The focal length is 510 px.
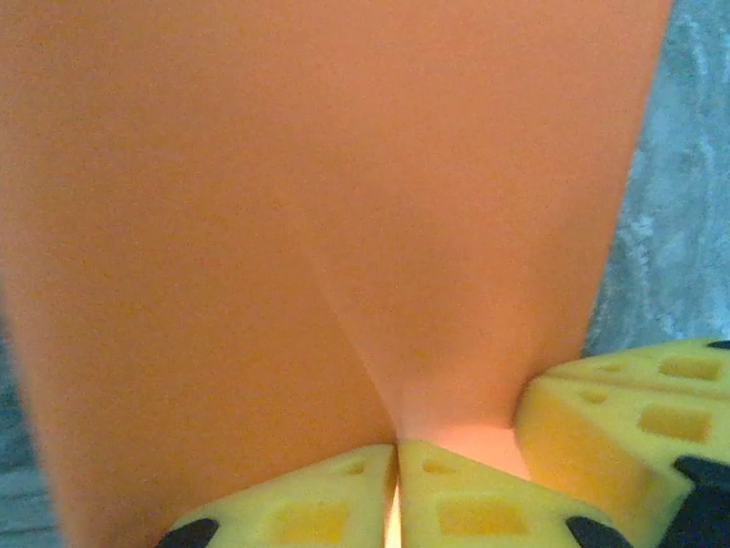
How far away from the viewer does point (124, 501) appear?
0.227 ft

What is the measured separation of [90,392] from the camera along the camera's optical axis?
6.2 centimetres

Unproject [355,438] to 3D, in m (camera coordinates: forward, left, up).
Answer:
(0.085, 0.002, -0.028)

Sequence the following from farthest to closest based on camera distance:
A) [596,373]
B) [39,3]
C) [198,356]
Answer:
[596,373]
[198,356]
[39,3]

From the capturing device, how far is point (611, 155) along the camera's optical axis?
0.287 feet

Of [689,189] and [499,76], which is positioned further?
[689,189]

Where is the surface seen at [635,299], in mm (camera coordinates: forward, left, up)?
(108, -59, -6)

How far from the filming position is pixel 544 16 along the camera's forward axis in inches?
2.77

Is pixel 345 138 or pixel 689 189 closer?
pixel 345 138

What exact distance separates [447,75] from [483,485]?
2.25 inches

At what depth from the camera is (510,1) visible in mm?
67

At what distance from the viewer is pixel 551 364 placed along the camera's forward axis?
103mm

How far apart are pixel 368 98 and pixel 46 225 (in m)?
0.039

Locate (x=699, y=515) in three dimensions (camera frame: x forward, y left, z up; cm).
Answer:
(6.4, -4.4, -3.2)

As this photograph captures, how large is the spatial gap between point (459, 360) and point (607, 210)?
0.130 feet

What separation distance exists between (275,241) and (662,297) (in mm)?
94

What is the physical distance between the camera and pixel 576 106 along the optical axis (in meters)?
0.080

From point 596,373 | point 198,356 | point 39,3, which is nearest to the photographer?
point 39,3

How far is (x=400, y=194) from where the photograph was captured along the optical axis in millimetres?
72

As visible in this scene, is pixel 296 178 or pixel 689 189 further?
pixel 689 189

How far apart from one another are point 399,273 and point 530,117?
1.23 inches

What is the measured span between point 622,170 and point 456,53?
4.3cm

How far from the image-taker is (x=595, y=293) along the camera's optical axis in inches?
3.97
